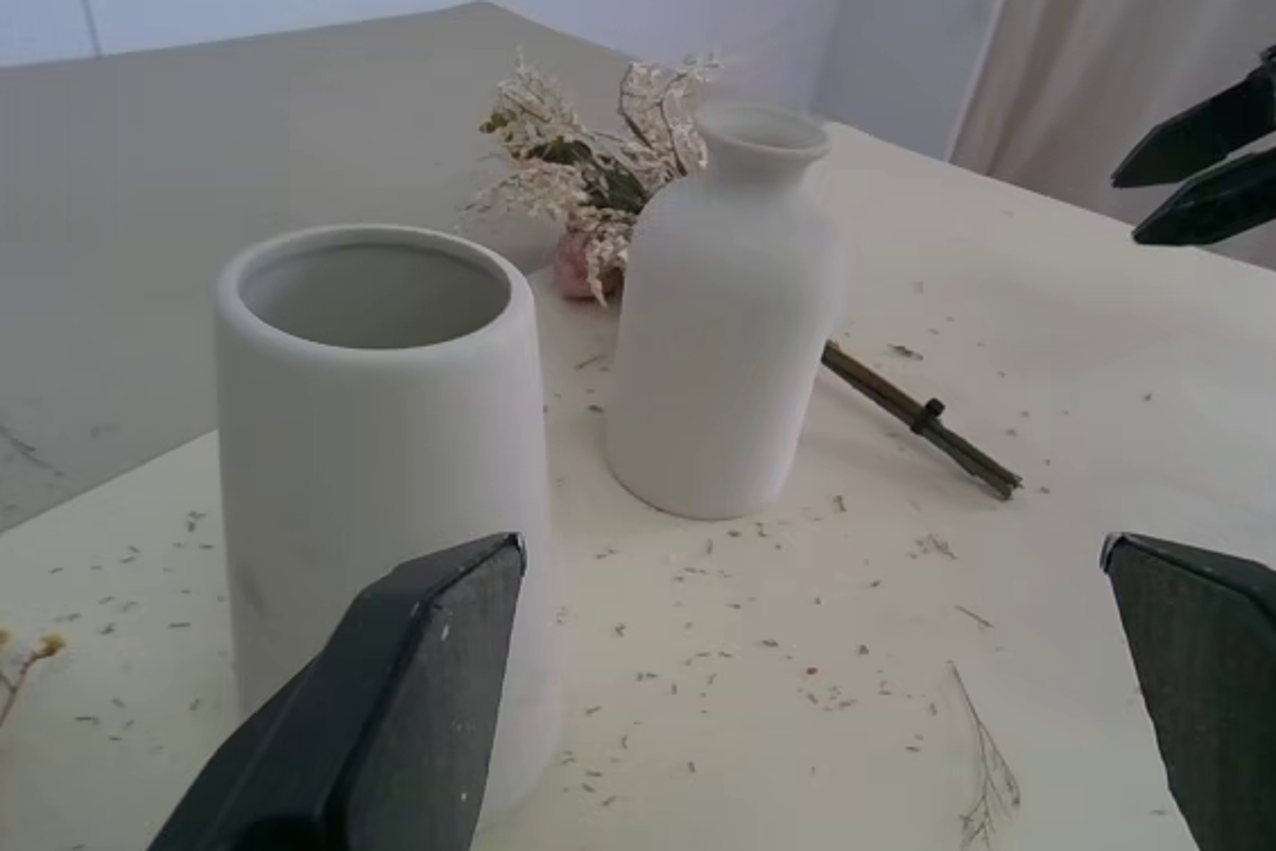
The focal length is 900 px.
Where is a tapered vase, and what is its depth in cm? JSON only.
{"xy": [385, 476], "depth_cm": 17.2}
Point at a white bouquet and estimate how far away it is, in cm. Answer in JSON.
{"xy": [589, 157], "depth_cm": 43.2}
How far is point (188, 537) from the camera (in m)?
0.297
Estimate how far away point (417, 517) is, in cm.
17.8
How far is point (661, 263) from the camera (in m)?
0.295
